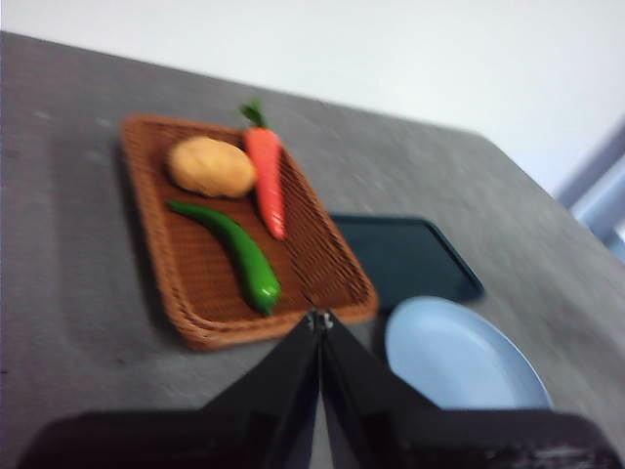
Assess if the spot at 251,263 is at a larger distance from the camera than the spot at 351,79. (Y/N) Answer: N.
Point to the shiny long green pepper, then give the depth in cm. Answer: 251,263, 41 cm
Identify the one closer to the camera: the spot at 521,176 or the spot at 136,265. Answer: The spot at 136,265.
